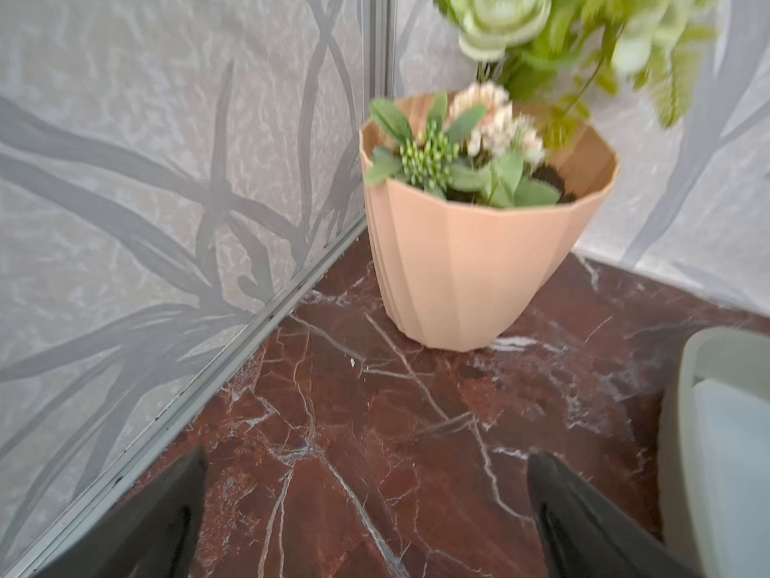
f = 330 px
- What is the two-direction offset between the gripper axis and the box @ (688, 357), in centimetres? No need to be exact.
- The alignment correction needed for the box @ (688, 357) in the end effector's frame is 27 centimeters right and 8 centimeters down.
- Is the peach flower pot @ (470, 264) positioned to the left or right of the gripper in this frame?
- Horizontally, the peach flower pot @ (470, 264) is offset from the gripper to the right.
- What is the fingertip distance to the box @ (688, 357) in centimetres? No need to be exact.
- The distance separating the box @ (688, 357) from the fingertips is 32 centimeters.
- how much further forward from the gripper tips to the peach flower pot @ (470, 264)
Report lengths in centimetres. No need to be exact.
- Projected onto the approach axis, the distance from the fingertips to the peach flower pot @ (470, 264) comes to 15 centimeters.
